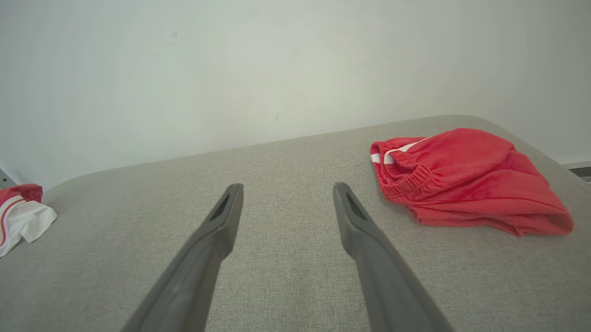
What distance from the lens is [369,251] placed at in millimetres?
77

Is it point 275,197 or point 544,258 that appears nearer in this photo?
point 544,258

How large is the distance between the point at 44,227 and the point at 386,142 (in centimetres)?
56.0

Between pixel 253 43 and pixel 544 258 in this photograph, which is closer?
pixel 544 258

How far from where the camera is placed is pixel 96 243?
0.984 feet

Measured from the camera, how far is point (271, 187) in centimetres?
32.3

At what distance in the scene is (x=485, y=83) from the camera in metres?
0.52

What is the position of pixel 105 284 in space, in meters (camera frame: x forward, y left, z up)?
(0.246, 0.213, -0.136)

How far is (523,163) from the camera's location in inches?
9.10

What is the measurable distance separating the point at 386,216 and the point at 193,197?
0.881ft

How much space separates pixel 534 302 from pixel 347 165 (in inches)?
9.00

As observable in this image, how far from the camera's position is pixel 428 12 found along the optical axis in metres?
0.46

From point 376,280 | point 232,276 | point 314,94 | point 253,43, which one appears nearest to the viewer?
point 376,280

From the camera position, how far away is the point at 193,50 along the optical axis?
527mm

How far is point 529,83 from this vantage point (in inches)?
20.10

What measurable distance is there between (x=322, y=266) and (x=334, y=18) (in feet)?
1.59

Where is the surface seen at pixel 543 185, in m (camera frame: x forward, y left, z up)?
(0.207, -0.239, -0.021)

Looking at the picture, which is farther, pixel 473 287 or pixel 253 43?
pixel 253 43

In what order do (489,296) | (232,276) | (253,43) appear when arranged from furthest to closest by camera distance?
(253,43), (232,276), (489,296)

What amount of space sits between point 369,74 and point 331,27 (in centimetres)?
13.6

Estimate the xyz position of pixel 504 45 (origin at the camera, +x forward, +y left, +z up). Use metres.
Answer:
(0.475, -0.462, 0.260)

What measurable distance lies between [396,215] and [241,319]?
18.2 centimetres

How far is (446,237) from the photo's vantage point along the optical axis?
214mm
